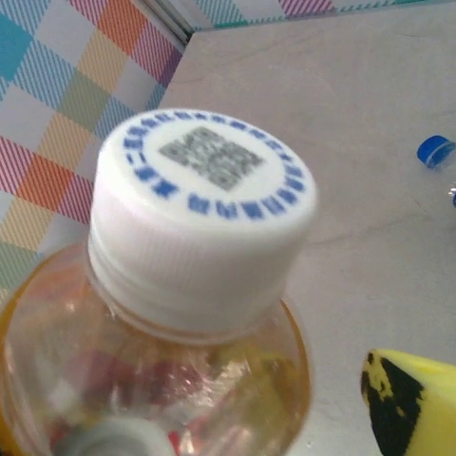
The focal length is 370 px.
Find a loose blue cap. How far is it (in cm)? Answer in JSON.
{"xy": [435, 150], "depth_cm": 37.4}
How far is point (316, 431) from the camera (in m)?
0.39
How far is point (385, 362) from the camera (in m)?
0.08
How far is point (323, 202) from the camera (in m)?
0.47
